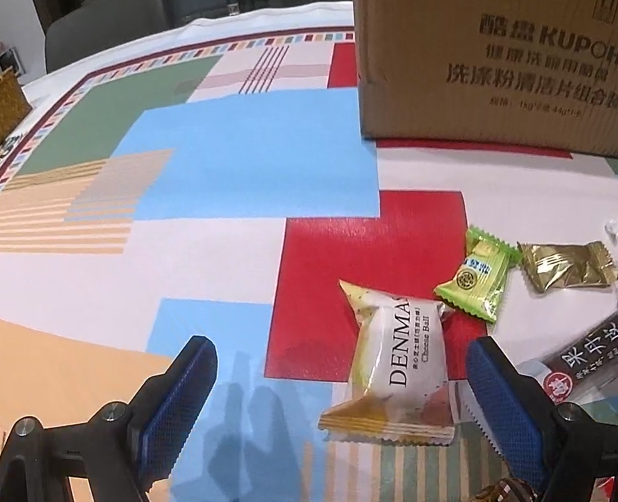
<question>From the camera's viewpoint, is point x=574, y=172 closer in than point x=545, y=47? (Y/N)</question>
<answer>N</answer>
<question>Depth to point x=141, y=289, please.</question>
<answer>0.175 metres</answer>
<question>Which one is closer up, point x=466, y=173 or point x=265, y=114?</question>
<answer>Point x=466, y=173</answer>
<question>What is the distance between the camera and point x=266, y=271?</question>
<answer>0.171 metres</answer>
<question>How far away from the viewer does point x=259, y=432 sit?</question>
<answer>0.126 metres</answer>
<question>how far is point x=545, y=47 from point x=266, y=271 in real life</question>
<answer>0.201 metres</answer>
